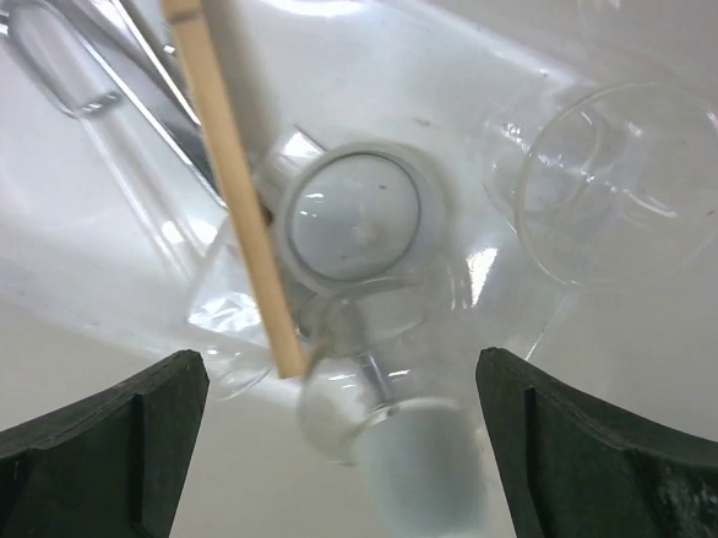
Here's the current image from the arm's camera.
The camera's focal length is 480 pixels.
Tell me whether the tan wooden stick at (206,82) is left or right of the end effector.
left
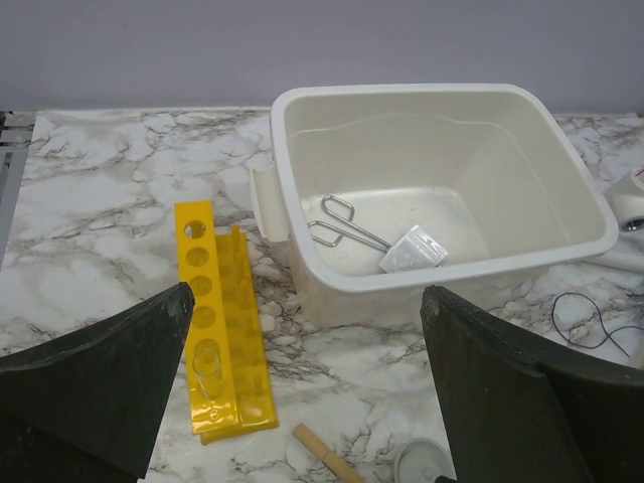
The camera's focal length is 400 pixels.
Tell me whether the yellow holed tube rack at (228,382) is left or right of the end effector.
left
